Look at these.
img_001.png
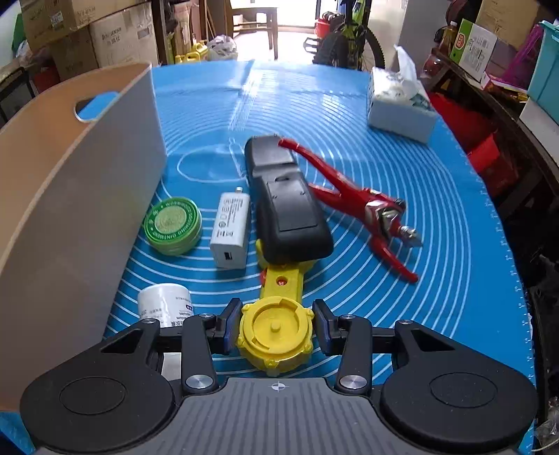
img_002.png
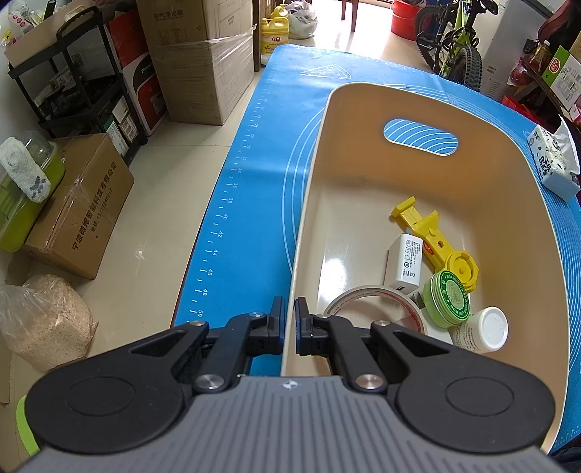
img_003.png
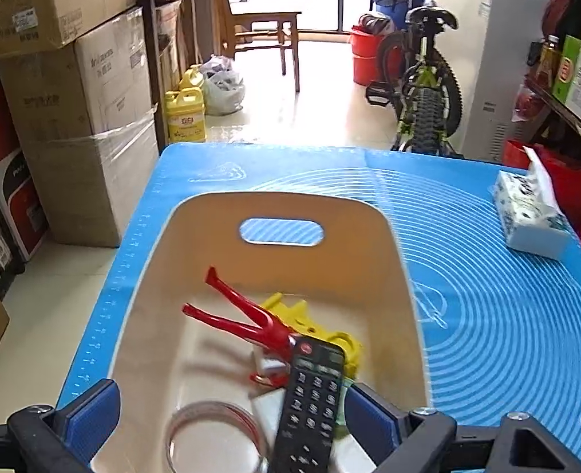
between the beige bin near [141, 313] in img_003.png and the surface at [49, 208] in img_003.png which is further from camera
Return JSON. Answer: {"value": "surface at [49, 208] in img_003.png"}
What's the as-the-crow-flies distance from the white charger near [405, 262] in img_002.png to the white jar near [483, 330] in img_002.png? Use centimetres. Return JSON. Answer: {"value_cm": 8.9}
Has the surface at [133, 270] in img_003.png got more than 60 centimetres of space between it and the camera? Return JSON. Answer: {"value": false}
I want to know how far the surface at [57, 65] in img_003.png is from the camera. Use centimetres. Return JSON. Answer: {"value_cm": 82.0}
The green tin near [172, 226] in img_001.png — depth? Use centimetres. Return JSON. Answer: {"value_cm": 19.6}
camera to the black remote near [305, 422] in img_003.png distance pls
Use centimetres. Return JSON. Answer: {"value_cm": 29.6}
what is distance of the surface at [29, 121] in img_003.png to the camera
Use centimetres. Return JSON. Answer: {"value_cm": 91.2}
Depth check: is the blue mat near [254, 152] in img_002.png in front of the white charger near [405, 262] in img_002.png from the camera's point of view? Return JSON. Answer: {"value": false}
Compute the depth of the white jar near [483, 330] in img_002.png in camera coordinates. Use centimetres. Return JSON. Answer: {"value_cm": 16.1}
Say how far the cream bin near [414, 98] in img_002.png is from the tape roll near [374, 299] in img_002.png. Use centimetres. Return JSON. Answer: {"value_cm": 17.9}
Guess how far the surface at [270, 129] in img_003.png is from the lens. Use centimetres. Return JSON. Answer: {"value_cm": 182.2}
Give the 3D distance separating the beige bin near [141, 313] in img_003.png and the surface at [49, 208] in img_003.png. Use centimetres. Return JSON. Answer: {"value_cm": 99.7}
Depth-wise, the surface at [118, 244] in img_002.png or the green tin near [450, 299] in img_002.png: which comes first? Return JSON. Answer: {"value": "green tin near [450, 299] in img_002.png"}
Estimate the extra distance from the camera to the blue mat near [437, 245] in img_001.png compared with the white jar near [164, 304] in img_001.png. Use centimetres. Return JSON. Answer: {"value_cm": 7.1}
